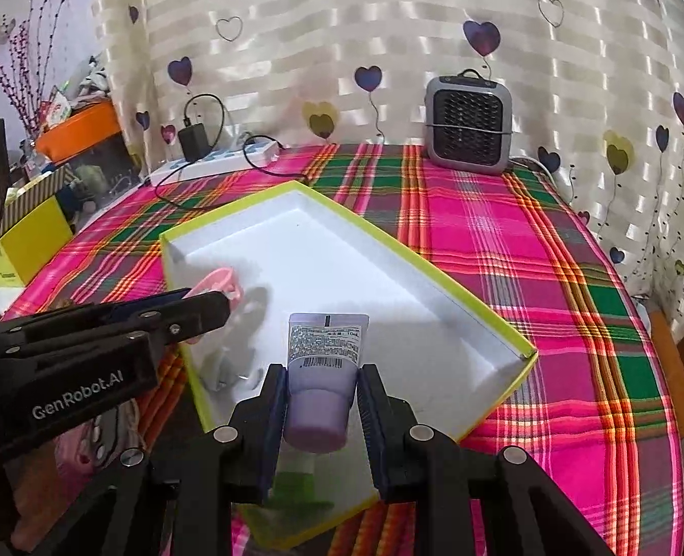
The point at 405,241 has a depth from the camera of 273 millimeters.
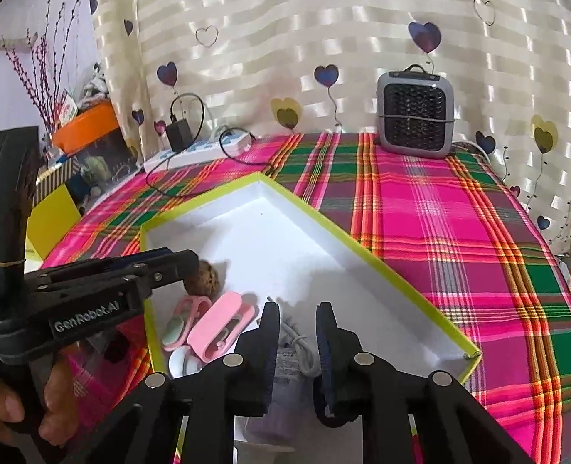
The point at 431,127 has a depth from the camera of 306 millimeters.
